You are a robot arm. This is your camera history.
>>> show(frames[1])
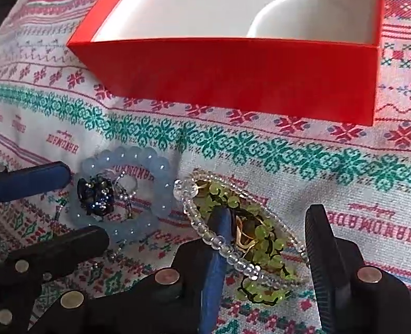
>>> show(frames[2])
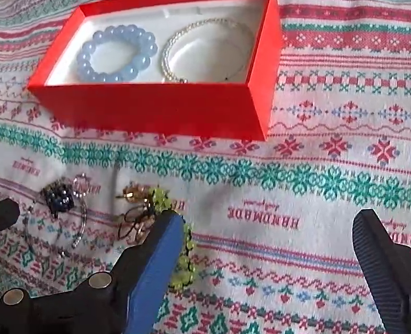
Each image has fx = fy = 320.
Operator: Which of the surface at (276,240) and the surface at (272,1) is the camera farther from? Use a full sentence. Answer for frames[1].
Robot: Checking the surface at (276,240) against the surface at (272,1), the farther from the camera turns out to be the surface at (272,1).
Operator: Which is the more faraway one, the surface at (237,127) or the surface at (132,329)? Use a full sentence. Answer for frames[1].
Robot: Between the surface at (237,127) and the surface at (132,329), the more distant from the lens is the surface at (237,127).
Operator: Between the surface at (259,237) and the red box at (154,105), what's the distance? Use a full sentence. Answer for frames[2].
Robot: The real-world distance between the surface at (259,237) and the red box at (154,105) is approximately 100 mm.
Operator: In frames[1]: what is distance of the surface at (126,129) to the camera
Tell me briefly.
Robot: The surface at (126,129) is at a depth of 210 mm.
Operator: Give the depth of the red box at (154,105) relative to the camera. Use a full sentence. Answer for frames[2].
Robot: From where the picture was taken, the red box at (154,105) is about 196 mm away.
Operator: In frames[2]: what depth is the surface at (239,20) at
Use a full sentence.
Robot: The photo places the surface at (239,20) at a depth of 205 mm.
